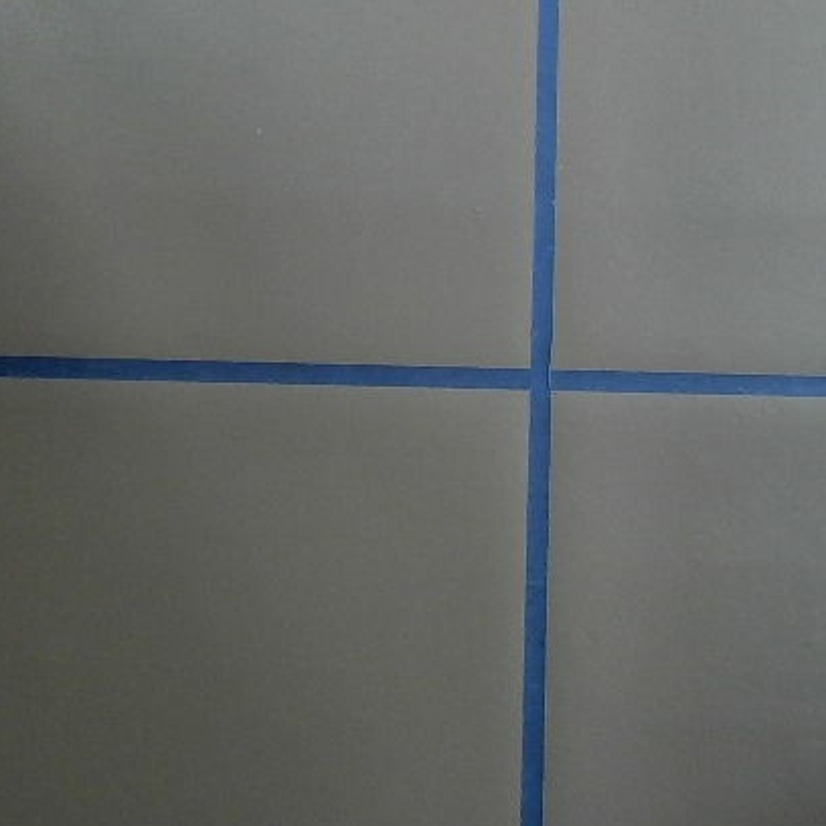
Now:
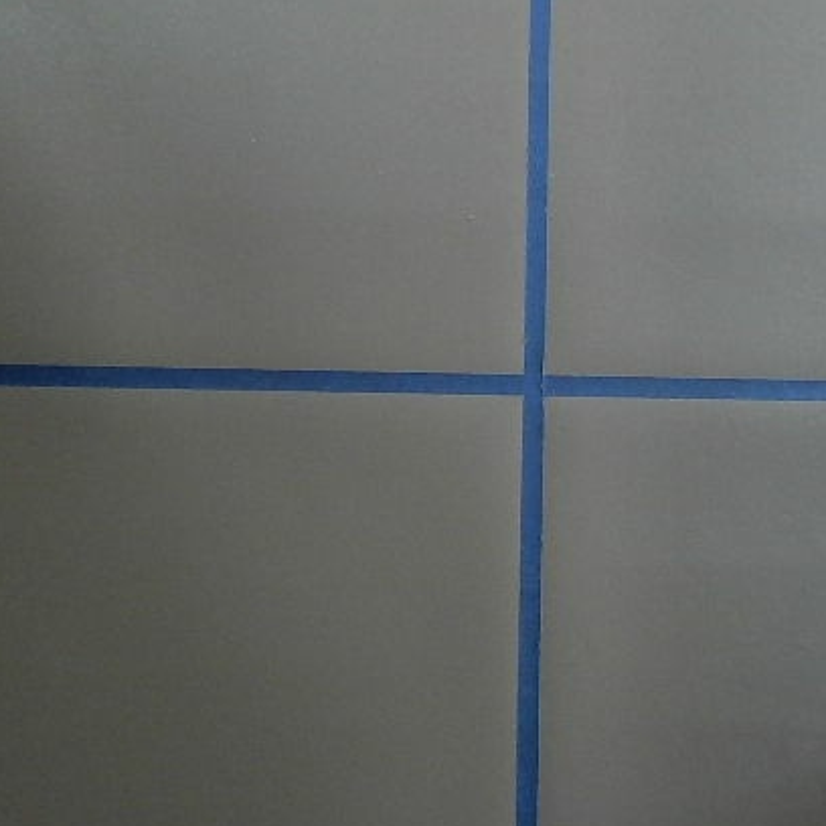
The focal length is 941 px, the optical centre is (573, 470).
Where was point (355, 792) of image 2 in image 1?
[359, 789]
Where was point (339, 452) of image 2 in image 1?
[344, 446]
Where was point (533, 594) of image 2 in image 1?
[539, 590]
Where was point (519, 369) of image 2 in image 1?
[525, 363]
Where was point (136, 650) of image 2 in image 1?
[139, 645]
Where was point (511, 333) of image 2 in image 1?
[518, 326]
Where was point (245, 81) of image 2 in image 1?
[251, 71]
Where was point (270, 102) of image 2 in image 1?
[276, 92]
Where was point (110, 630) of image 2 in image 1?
[113, 625]
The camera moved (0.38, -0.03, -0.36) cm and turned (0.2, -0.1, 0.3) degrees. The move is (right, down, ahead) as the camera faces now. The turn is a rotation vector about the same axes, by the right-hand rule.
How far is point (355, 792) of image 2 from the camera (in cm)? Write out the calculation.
Same point in image 1: (359, 789)
Lens distortion: small
With the camera's turn undone = (359, 789) rotated by (-0.2, 0.1, -0.3) degrees = (362, 794)
Parallax in x = 362 − 355 = 7 px, too small to triangulate
Depth ≈ 42.2 cm
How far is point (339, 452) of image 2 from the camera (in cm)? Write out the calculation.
Same point in image 1: (344, 446)
Lens distortion: small
With the camera's turn undone = (344, 446) rotated by (-0.2, 0.1, -0.3) degrees = (346, 450)
Parallax in x = 346 − 339 = 7 px, too small to triangulate
Depth ≈ 43.4 cm
